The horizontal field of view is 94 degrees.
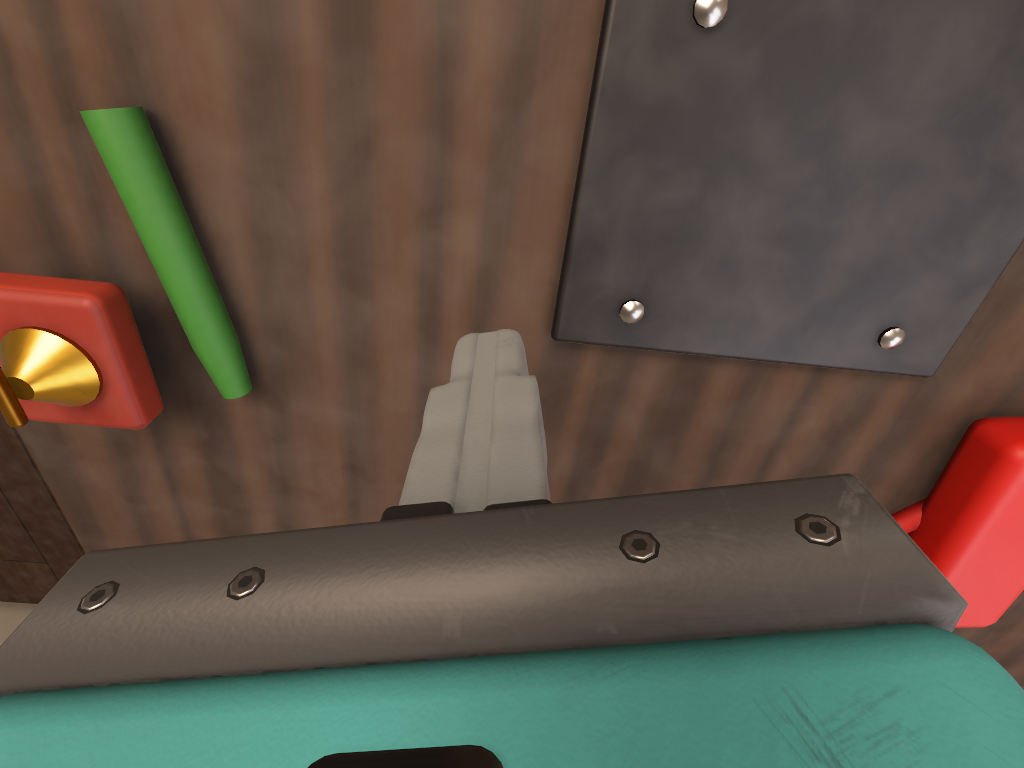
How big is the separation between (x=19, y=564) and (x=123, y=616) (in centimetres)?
230.0

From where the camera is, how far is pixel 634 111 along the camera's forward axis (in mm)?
258

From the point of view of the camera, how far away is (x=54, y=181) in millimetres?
288

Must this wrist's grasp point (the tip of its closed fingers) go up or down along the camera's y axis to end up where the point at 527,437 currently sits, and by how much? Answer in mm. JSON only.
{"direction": "down", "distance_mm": 19}

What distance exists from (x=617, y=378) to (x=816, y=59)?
0.212 m

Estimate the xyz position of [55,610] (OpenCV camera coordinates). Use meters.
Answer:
(-0.060, 0.030, 0.063)

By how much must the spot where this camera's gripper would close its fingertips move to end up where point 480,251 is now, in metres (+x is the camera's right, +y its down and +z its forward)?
(-0.014, -0.077, 0.156)

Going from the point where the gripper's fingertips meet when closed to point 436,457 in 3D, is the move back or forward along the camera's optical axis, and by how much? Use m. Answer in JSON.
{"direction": "back", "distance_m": 0.055}

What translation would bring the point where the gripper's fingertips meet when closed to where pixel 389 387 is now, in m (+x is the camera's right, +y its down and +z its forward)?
(-0.087, 0.011, 0.212)

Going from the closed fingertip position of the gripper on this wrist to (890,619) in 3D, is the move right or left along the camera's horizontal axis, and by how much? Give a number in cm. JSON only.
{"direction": "right", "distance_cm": 4.4}

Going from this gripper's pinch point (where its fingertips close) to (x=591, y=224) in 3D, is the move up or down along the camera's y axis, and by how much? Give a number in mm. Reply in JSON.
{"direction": "up", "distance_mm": 88}

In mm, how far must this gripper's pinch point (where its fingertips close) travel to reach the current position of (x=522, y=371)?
26

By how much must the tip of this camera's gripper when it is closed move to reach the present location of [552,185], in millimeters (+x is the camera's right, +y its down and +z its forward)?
(30, -111, 135)

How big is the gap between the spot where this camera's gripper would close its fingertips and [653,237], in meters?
0.187

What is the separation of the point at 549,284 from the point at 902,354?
0.827 ft

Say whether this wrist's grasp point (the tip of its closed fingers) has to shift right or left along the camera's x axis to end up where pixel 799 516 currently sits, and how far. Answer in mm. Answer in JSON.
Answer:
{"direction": "right", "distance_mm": 41}

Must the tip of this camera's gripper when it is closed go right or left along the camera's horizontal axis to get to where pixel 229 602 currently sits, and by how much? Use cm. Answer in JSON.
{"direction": "left", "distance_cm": 2.9}

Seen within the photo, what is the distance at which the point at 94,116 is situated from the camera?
24.5 cm

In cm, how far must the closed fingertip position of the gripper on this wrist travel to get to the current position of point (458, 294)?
18.2

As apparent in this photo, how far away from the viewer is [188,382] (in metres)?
0.363
